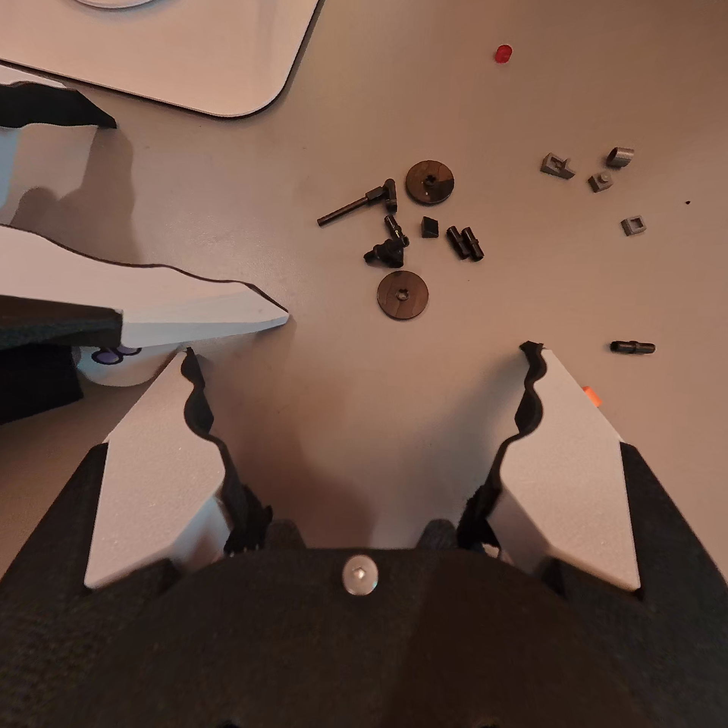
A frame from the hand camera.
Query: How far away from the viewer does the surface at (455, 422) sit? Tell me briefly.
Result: About 13.6 cm.
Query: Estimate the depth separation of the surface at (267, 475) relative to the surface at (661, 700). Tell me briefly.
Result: Estimated 9.3 cm.
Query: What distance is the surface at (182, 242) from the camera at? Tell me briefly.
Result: 15.1 cm or so.
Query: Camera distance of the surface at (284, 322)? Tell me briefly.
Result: Approximately 14.4 cm.
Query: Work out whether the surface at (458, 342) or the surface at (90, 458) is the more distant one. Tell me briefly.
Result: The surface at (458, 342).
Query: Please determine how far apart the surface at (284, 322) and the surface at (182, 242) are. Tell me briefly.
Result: Somewhere around 6.6 cm.
